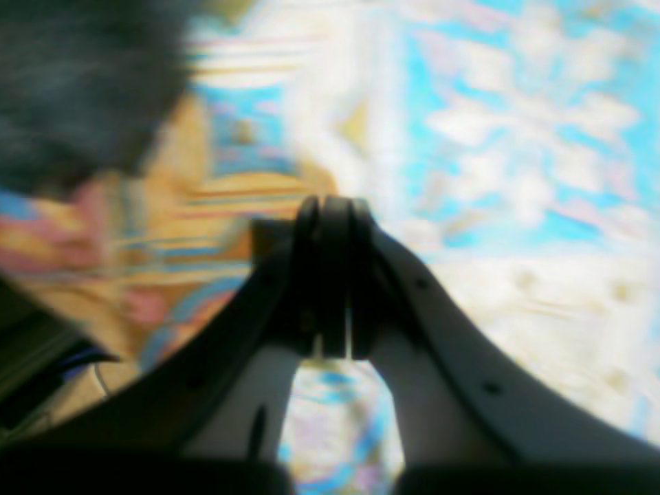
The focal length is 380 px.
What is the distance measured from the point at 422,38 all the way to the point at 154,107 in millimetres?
82

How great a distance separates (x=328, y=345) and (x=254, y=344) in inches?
1.26

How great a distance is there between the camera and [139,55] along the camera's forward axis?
0.109 metres

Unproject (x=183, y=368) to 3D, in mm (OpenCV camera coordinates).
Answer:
(-23, 20, 61)

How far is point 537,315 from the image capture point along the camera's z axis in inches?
5.14

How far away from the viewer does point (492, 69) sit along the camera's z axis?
0.371ft

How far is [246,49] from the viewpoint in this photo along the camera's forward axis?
110 mm

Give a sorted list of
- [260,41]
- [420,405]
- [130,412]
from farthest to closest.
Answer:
[260,41], [420,405], [130,412]

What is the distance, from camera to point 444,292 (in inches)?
3.13

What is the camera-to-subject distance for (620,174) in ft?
0.395

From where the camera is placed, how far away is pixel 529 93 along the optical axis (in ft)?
0.377

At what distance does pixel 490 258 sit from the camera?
126mm

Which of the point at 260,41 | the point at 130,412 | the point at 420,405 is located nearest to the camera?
the point at 130,412

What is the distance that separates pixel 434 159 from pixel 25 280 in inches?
5.37

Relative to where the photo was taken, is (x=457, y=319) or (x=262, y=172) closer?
(x=457, y=319)

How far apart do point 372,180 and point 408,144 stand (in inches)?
0.62

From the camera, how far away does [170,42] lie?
0.108m

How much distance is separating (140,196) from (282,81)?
0.183ft

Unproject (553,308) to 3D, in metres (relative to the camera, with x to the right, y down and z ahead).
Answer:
(0.079, 0.021, 0.130)

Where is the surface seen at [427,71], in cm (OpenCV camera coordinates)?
(2.9, -5.3, 11.3)

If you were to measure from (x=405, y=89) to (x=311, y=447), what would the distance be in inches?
4.96

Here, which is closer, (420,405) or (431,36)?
(420,405)

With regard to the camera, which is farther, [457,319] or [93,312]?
[93,312]
